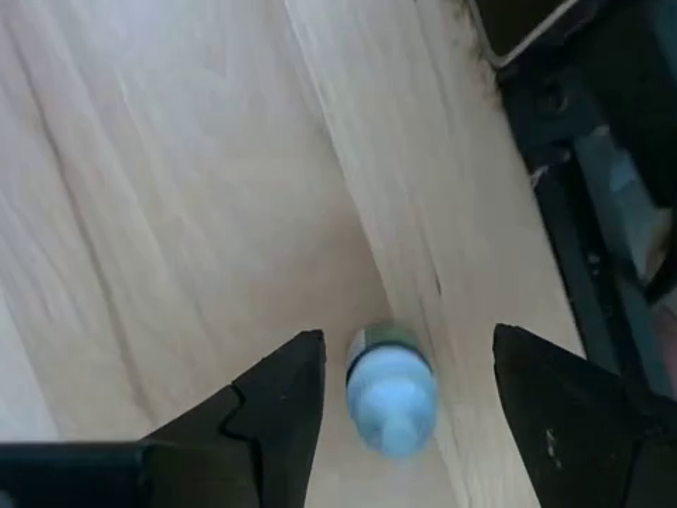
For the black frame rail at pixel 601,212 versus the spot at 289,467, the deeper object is the black frame rail at pixel 601,212.
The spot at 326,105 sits 12 centimeters from the camera.
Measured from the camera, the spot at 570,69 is 11 centimeters away.
